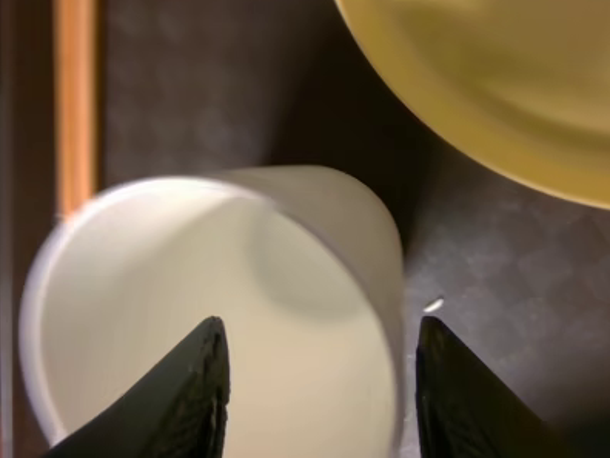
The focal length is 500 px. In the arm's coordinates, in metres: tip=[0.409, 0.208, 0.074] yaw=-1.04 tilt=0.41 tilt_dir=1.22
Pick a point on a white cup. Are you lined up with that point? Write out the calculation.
White cup: at (256, 247)
Spot straight below the gripper: (379, 256)
Gap right in the picture ≈ -0.041 m
Gap up in the picture ≈ 0.002 m
Picture right, in the arm's axes = (cos(yaw), sin(yaw)) = (cos(-1.04), sin(-1.04)) = (0.506, -0.862)
Picture up, in the arm's axes = (-sin(yaw), cos(yaw)) = (0.862, 0.506)
Move = gap right * picture right + gap up * picture up = -0.041 * (0.506, -0.862) + 0.002 * (0.862, 0.506) = (-0.019, 0.036) m
Target = tip + move = (0.409, 0.208) + (-0.019, 0.036) = (0.390, 0.244) m
Distance to move = sqrt((-0.019)^2 + 0.036^2) = 0.041 m
Lined up (within 0.02 m)? 0.041 >= 0.02, so no
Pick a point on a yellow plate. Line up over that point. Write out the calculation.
Yellow plate: at (583, 31)
Spot straight below the gripper: (379, 256)
Gap right in the picture ≈ 0.058 m
Gap up in the picture ≈ 0.071 m
Picture right, in the arm's axes = (cos(yaw), sin(yaw)) = (cos(-1.04), sin(-1.04)) = (0.506, -0.862)
Picture up, in the arm's axes = (-sin(yaw), cos(yaw)) = (0.862, 0.506)
Move = gap right * picture right + gap up * picture up = 0.058 * (0.506, -0.862) + 0.071 * (0.862, 0.506) = (0.091, -0.014) m
Target = tip + move = (0.409, 0.208) + (0.091, -0.014) = (0.500, 0.194) m
Distance to move = sqrt(0.091^2 + (-0.014)^2) = 0.092 m
Already lined up (within 0.02 m)? 0.092 >= 0.02, so no
